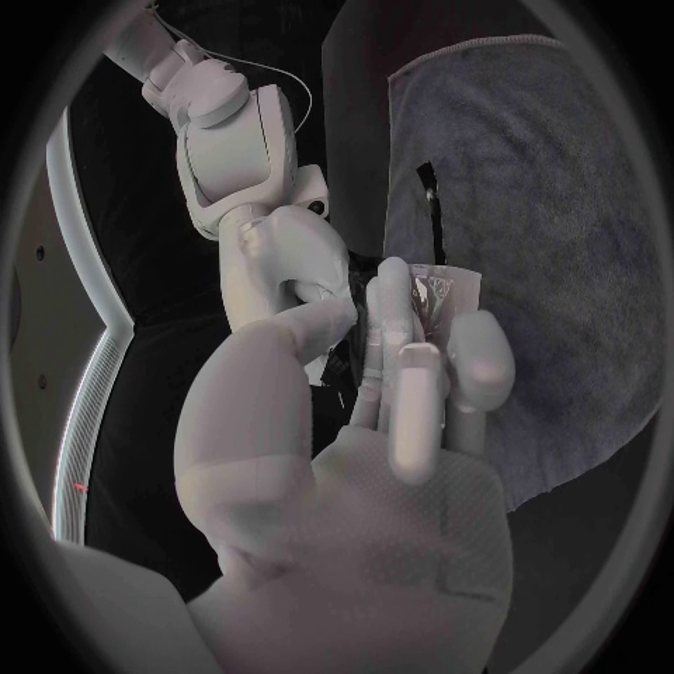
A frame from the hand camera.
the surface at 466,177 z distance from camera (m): 0.113
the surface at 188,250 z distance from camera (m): 0.930
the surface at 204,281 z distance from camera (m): 1.065
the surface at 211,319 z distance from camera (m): 1.005
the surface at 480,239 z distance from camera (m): 0.118
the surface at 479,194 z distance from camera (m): 0.107
